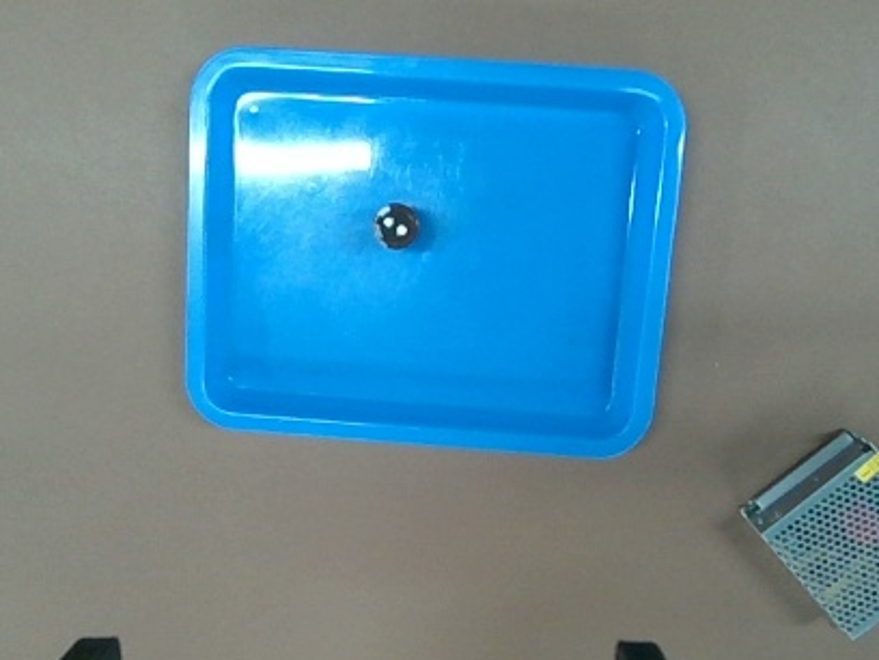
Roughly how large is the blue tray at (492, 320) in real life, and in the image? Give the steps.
True span ~ 33.3 cm
Opposite edges: (188, 232), (669, 268)
Apparent span = sqrt((669 - 188)**2 + (268 - 232)**2) = 482 px
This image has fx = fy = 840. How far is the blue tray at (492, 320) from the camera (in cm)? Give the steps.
Depth = focal length * true span / apparent span = 840 * 33.3 / 482 = 58.0 cm
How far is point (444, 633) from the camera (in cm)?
65.4
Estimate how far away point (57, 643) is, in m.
0.669
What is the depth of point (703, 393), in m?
0.613
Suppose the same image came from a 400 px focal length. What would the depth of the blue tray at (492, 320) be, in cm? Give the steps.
Depth = focal length * true span / apparent span = 400 * 33.3 / 482 = 27.6 cm
